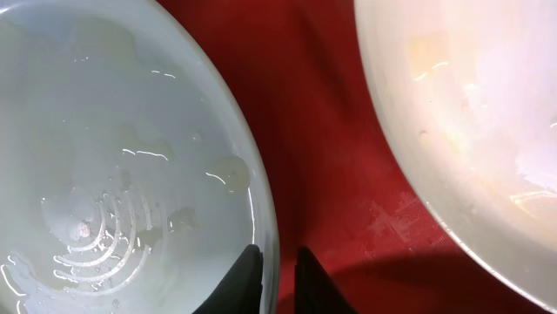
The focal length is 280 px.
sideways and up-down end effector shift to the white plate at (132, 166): left by 5.7 cm, then up by 2.1 cm
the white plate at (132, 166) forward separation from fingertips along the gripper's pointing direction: 2.7 cm
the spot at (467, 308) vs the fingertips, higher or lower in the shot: lower
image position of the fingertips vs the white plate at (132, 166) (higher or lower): lower
